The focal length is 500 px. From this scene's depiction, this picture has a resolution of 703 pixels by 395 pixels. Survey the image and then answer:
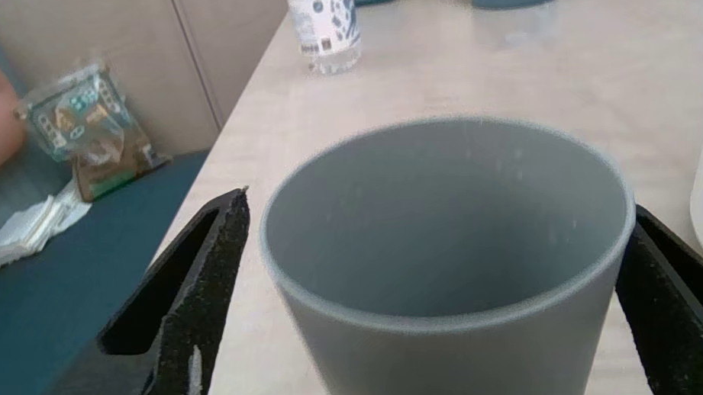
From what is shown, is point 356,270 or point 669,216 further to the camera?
point 669,216

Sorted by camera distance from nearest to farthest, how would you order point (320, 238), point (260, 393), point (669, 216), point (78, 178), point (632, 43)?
point (320, 238) < point (260, 393) < point (669, 216) < point (632, 43) < point (78, 178)

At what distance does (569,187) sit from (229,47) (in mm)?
1082

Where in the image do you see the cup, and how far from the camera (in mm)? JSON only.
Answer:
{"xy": [447, 289], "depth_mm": 152}

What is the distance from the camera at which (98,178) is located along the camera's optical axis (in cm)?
106.8

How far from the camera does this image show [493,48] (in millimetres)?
537

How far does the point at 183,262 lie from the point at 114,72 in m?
1.162

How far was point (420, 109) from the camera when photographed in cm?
43.0

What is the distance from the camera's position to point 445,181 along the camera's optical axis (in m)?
0.136

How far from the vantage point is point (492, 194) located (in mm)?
132

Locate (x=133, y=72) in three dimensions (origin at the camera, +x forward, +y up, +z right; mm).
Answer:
(1124, 272, -475)

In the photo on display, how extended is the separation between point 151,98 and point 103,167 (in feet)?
0.638

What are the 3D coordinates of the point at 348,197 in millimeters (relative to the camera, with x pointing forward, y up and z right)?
(133, 0, -1)

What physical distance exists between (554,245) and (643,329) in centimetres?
3.0

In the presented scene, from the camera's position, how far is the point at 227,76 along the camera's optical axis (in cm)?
113.4

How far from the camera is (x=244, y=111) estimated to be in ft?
1.609

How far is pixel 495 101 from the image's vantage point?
16.47 inches

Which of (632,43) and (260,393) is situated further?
(632,43)
